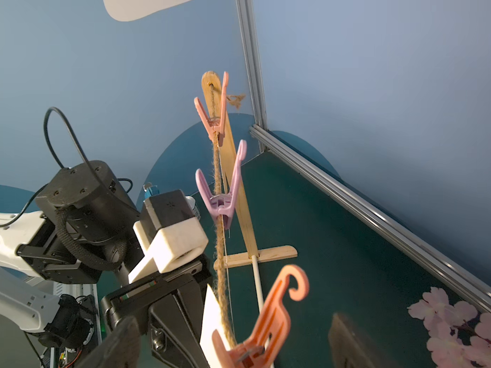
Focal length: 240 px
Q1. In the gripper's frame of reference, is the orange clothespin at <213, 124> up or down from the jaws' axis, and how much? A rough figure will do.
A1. Looks like 0.04 metres up.

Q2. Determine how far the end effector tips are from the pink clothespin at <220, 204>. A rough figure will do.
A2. The pink clothespin at <220, 204> is 0.10 metres away.

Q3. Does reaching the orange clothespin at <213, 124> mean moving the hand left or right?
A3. For the orange clothespin at <213, 124>, it's left.

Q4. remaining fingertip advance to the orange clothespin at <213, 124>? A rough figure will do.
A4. That'd be 0.21 metres.

